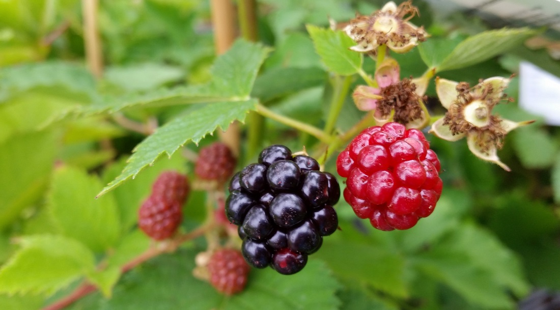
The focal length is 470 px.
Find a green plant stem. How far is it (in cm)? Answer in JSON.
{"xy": [294, 123], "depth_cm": 11.4}
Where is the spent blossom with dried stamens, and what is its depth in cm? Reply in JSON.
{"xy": [475, 116], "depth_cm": 9.5}
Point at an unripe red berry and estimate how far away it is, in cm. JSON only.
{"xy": [390, 176], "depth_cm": 8.6}
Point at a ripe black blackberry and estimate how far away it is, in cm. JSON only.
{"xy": [283, 209], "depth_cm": 8.7}
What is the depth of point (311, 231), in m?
0.087
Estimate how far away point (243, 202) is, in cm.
9.2
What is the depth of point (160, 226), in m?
0.135
